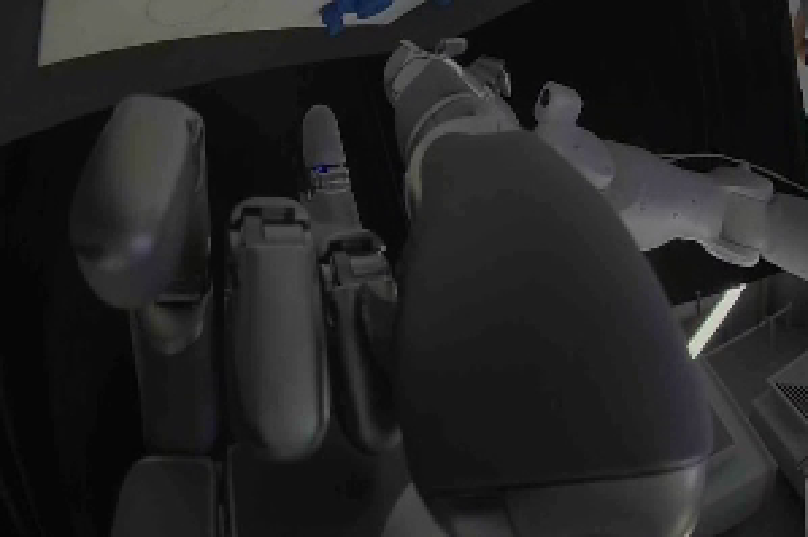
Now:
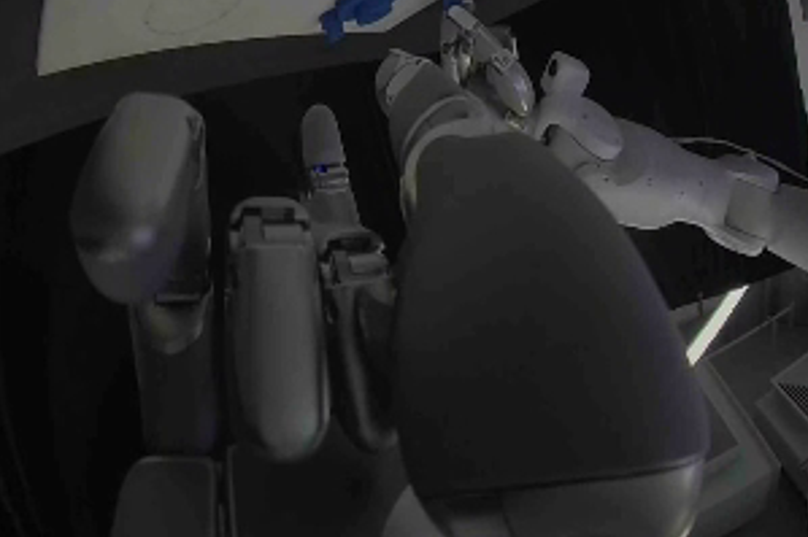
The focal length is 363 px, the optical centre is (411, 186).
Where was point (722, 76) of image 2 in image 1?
[722, 75]
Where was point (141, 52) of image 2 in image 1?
[142, 43]
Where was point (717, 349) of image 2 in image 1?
[714, 348]
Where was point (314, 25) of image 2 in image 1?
[315, 18]
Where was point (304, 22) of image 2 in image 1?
[304, 15]
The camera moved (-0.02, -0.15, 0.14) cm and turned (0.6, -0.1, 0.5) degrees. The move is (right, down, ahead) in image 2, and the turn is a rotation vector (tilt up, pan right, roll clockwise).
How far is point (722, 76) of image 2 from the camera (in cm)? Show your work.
Same point in image 1: (722, 75)
Lens distortion: too large to triangulate
Depth ~ 97.7 cm
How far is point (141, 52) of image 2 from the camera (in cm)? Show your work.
Same point in image 1: (142, 43)
Lens distortion: too large to triangulate
Depth ~ 20.3 cm
